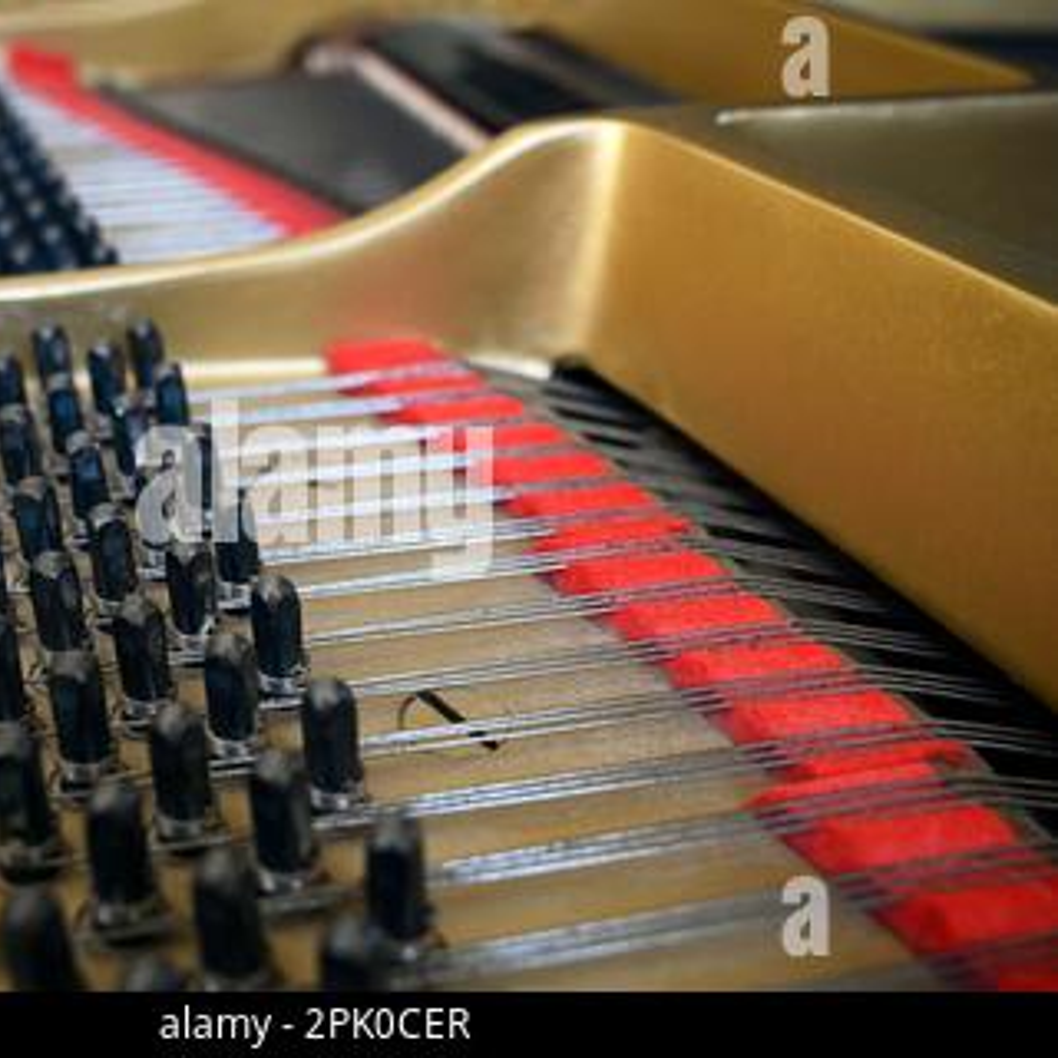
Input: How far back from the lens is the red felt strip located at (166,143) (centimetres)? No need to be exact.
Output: Close to 89 centimeters.
